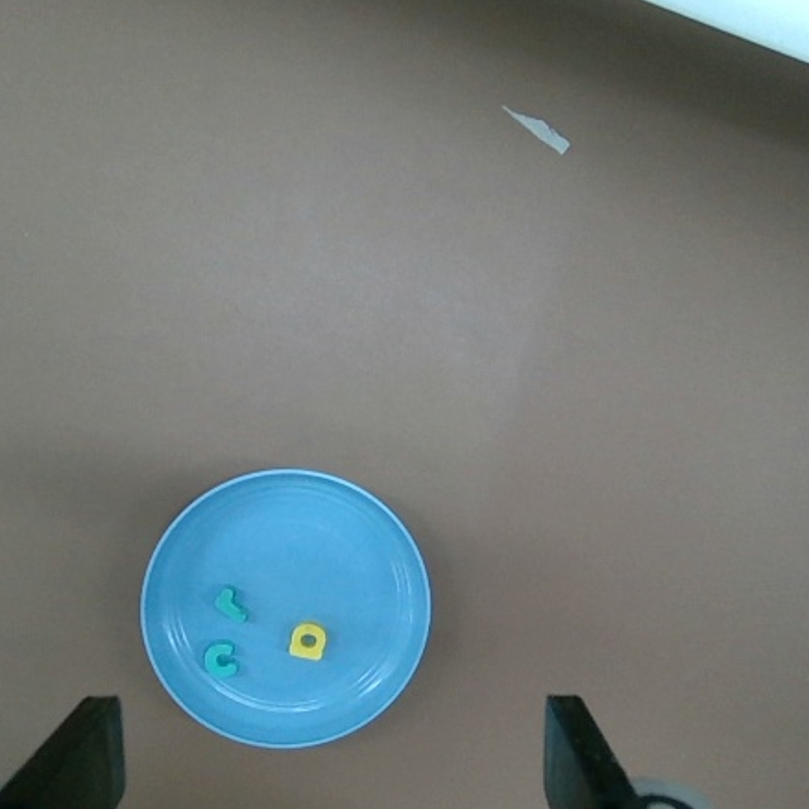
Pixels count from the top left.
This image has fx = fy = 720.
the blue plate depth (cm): 51.1
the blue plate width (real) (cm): 19.7
